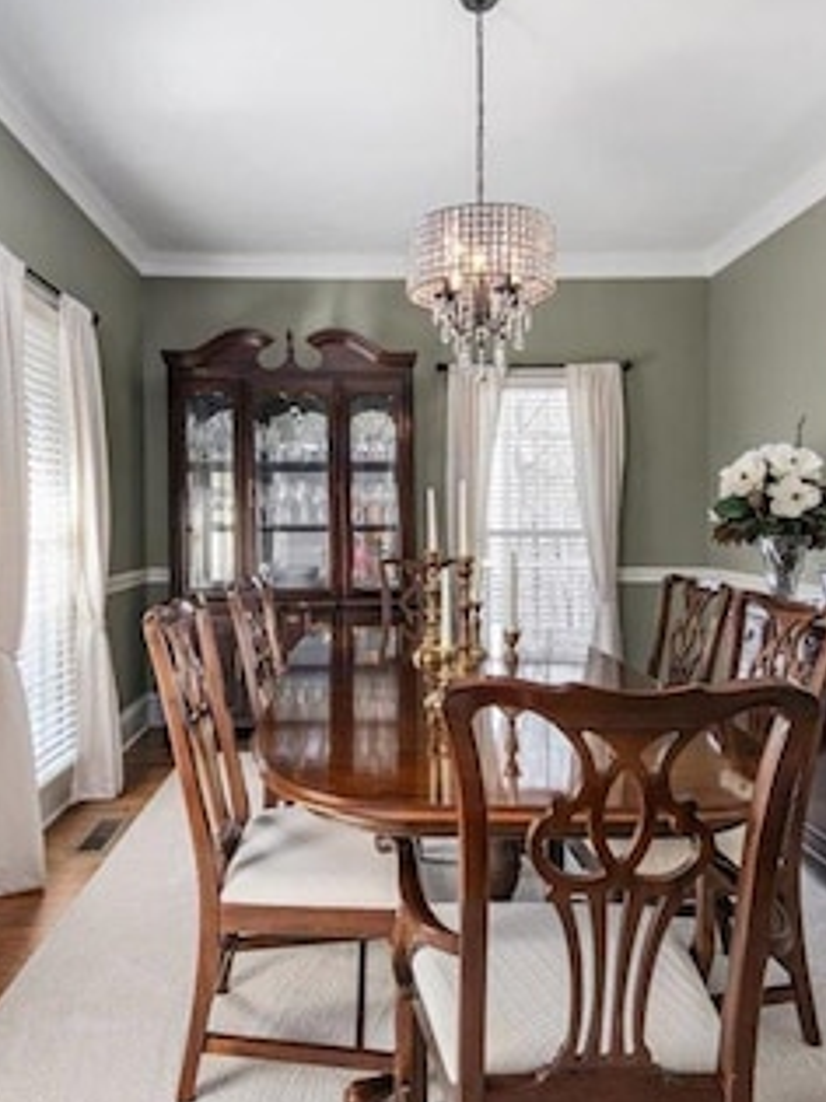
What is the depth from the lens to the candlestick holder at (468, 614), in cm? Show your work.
Opposite edges: (466, 556), (466, 672)
True span across the view ~ 31.8 cm
Apparent span = 672 - 556 = 116 px
Focal length ~ 960 px
Depth = focal length * true span / apparent span = 960 * 31.8 / 116 = 263.2 cm
